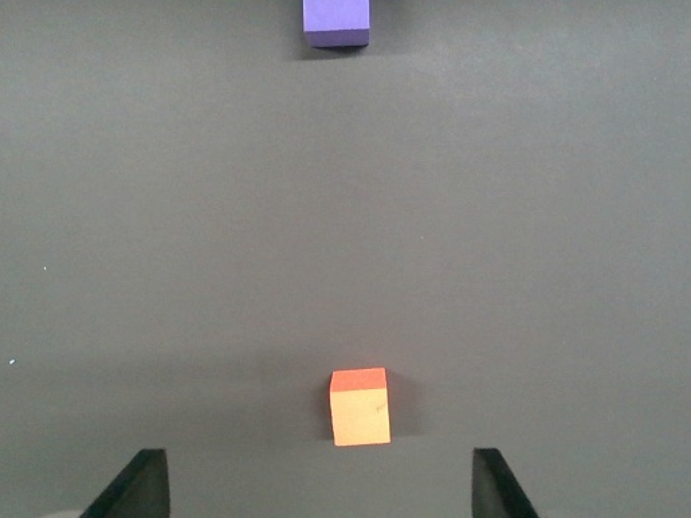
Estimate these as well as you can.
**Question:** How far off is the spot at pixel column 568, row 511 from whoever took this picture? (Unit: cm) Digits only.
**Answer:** 61.6

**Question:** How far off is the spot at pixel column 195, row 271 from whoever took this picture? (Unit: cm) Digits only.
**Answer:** 59.0

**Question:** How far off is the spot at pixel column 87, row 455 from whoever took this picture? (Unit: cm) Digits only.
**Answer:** 62.8

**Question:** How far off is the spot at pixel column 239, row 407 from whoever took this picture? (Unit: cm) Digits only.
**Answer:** 61.2

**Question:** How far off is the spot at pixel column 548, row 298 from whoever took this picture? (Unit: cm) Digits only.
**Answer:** 58.0

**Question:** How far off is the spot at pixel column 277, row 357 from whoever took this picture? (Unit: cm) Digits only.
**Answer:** 60.1

